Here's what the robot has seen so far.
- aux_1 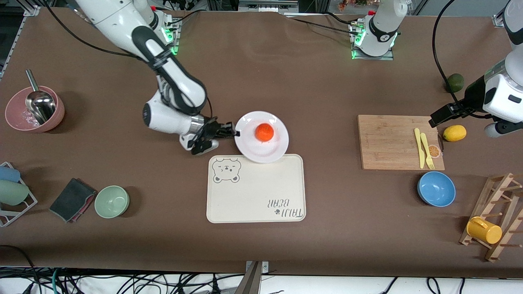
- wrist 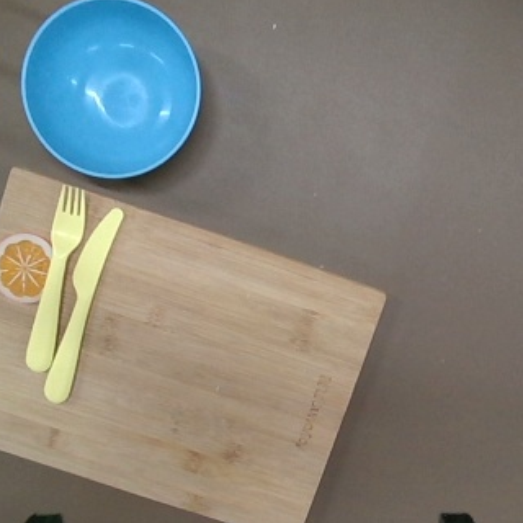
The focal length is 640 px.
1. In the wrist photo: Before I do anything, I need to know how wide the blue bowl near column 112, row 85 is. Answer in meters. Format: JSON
{"value_m": 0.134}
